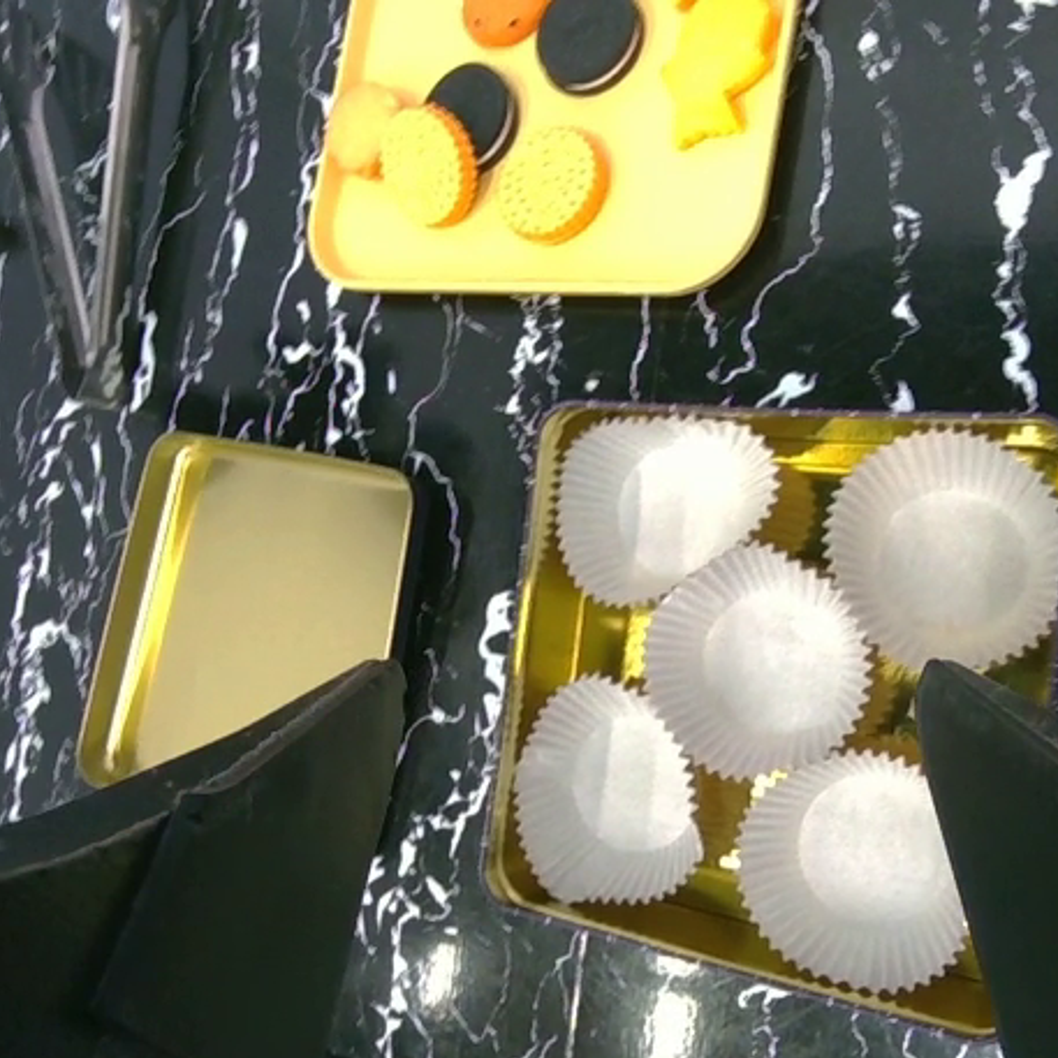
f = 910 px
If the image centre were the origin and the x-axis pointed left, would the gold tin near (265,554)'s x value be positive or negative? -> positive
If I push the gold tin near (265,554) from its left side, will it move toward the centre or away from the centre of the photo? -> toward the centre
